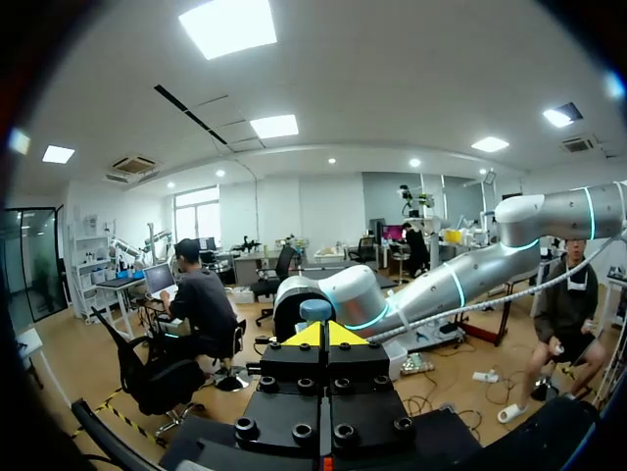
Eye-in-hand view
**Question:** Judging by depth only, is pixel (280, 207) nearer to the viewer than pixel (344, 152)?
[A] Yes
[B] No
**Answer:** [B]

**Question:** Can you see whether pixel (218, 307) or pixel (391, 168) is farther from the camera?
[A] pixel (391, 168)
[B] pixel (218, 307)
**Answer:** [A]

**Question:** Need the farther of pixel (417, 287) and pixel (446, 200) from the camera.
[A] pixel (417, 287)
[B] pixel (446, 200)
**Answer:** [B]

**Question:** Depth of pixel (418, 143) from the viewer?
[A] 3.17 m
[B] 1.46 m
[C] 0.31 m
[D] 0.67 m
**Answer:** [A]

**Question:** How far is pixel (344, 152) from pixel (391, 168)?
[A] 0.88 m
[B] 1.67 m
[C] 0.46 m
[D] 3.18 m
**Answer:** [B]

